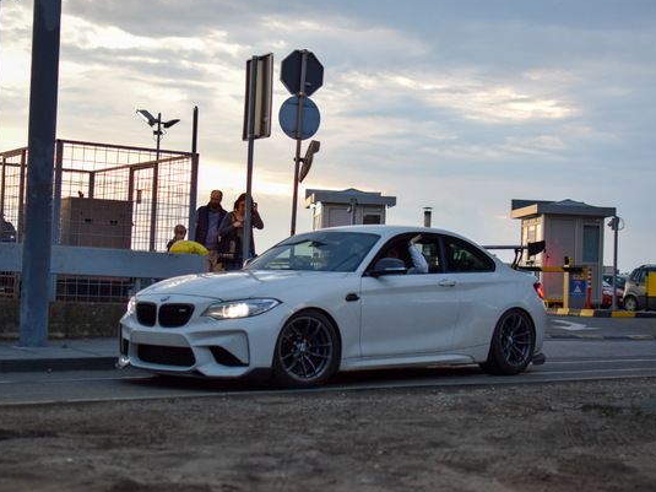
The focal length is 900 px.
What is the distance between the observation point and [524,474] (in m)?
4.11

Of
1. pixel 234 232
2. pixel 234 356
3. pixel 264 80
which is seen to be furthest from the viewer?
pixel 234 232

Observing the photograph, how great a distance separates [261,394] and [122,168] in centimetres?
627

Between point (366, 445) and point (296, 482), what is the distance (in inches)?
35.2

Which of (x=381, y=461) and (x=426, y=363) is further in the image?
(x=426, y=363)

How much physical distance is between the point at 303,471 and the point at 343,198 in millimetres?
24998

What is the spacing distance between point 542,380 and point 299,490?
5.05 m

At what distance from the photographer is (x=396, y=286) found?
311 inches

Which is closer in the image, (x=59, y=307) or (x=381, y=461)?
(x=381, y=461)

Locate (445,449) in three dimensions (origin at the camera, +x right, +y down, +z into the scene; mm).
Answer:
(599, 1036, 4589)

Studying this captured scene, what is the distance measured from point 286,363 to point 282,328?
303 mm

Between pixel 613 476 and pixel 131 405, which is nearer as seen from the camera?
pixel 613 476

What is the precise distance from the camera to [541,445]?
4817 millimetres

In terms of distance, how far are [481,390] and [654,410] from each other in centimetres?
141

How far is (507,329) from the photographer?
888 cm

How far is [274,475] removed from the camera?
3927 millimetres

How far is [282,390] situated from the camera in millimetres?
6987

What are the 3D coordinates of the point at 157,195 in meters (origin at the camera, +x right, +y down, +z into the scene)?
(-2.31, -0.68, 12.12)

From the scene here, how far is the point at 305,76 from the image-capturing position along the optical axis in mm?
11251

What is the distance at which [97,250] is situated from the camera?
11.0 metres

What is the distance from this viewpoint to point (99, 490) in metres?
3.58

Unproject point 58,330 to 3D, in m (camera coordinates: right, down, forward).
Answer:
(-3.23, 1.01, 10.69)

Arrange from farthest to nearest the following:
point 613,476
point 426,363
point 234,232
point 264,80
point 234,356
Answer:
1. point 234,232
2. point 264,80
3. point 426,363
4. point 234,356
5. point 613,476
